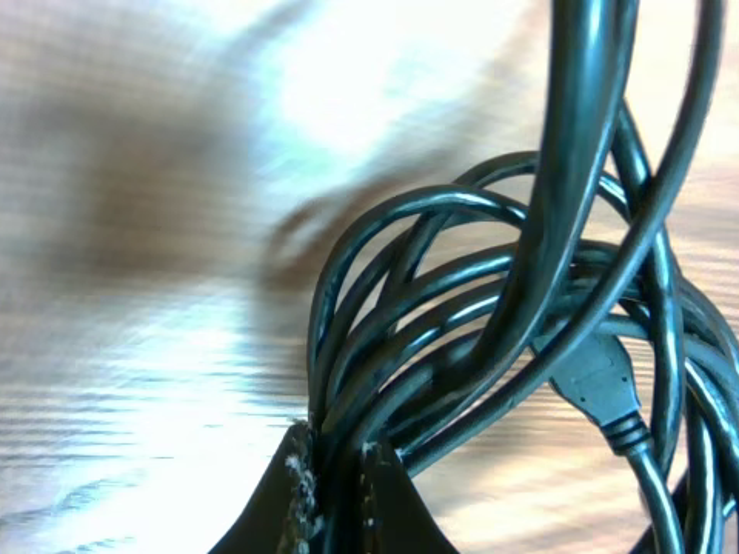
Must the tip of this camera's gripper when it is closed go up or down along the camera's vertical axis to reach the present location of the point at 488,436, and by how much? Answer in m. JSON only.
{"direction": "down", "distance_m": 0.019}

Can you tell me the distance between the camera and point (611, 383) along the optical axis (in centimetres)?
10.6

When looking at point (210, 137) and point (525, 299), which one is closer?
point (525, 299)

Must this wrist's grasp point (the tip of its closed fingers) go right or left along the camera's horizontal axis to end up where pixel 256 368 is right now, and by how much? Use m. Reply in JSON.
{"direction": "left", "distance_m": 0.026}

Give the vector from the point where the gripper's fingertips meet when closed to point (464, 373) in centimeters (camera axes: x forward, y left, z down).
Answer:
(-0.7, -2.1, -1.7)

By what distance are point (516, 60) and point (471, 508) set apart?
0.145 meters

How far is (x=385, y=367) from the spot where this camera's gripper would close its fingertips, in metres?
0.019

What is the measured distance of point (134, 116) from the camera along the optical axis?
115mm

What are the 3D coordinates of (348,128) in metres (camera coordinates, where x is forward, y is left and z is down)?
(0.131, 0.006, -0.039)

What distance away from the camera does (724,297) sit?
19.0cm

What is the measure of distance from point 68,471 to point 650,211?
149 mm

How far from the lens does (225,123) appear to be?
12.1cm

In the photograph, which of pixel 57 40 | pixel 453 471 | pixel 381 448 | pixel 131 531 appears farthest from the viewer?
pixel 453 471

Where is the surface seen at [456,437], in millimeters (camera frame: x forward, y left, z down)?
(98, -17, 31)

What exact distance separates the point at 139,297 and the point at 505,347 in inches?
3.58

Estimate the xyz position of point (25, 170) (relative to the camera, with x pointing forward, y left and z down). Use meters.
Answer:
(0.110, 0.078, -0.024)

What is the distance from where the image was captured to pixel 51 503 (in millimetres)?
128

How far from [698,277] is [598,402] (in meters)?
0.106

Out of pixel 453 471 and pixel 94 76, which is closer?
pixel 94 76

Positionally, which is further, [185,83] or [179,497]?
[179,497]

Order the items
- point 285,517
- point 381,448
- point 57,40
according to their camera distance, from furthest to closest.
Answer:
point 57,40, point 381,448, point 285,517

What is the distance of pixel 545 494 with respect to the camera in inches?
7.25

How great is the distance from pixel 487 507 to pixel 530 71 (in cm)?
14.3

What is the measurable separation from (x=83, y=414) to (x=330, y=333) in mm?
70

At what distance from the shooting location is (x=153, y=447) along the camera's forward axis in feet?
0.439

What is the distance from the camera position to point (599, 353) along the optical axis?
106 millimetres

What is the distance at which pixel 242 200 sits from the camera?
0.127m
